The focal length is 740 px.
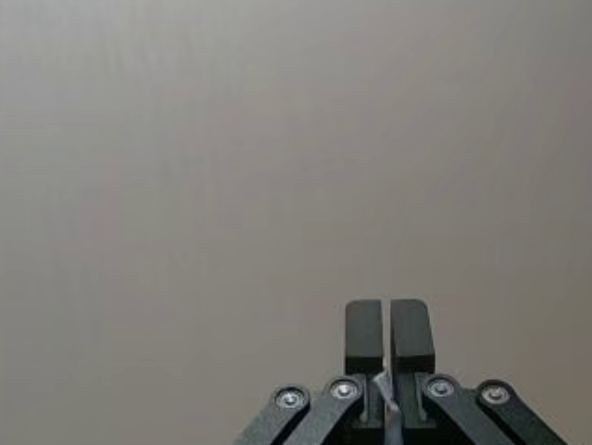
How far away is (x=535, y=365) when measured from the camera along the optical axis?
0.47 meters

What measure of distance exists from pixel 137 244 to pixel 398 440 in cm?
28.7

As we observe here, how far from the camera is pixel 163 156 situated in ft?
1.37

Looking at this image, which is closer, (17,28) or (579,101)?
(17,28)

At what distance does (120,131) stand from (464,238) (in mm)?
216

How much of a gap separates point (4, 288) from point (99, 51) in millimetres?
136

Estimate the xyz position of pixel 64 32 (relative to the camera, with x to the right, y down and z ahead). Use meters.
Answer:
(-0.126, -0.104, 0.407)

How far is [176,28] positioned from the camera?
16.53 inches

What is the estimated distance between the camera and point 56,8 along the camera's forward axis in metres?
0.41

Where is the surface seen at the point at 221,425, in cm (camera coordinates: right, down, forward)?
(-4.0, 11.2, 42.0)

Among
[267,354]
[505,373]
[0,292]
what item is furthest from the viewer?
[505,373]

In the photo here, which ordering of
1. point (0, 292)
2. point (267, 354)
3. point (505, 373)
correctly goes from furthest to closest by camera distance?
point (505, 373) → point (267, 354) → point (0, 292)

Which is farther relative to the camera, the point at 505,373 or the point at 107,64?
the point at 505,373

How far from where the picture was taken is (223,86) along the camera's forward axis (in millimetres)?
425

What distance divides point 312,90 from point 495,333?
191 mm

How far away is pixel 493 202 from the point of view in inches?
18.23

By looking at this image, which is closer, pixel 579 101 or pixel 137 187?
pixel 137 187

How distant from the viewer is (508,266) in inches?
18.30

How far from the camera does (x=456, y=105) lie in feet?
1.50

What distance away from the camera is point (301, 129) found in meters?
0.43

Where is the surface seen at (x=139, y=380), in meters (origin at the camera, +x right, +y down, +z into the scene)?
(-0.084, 0.085, 0.410)

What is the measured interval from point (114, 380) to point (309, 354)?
0.353ft

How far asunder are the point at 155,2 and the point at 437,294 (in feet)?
0.79
